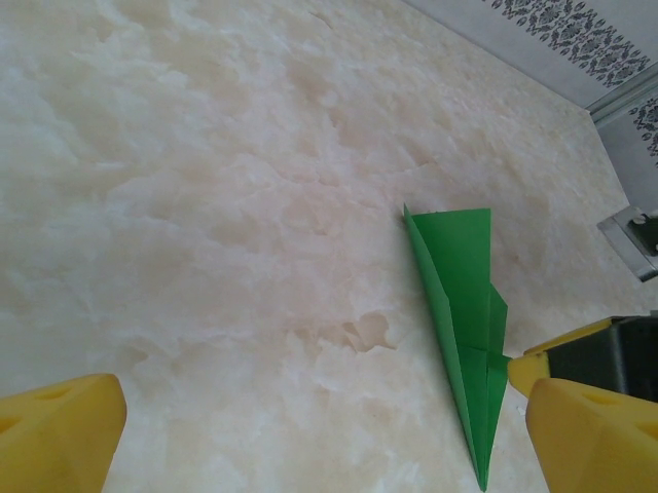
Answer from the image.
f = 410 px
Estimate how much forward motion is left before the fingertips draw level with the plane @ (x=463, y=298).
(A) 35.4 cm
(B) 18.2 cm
B
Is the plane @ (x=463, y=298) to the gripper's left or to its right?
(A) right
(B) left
A
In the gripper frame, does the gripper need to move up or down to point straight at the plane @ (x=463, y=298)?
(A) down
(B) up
A
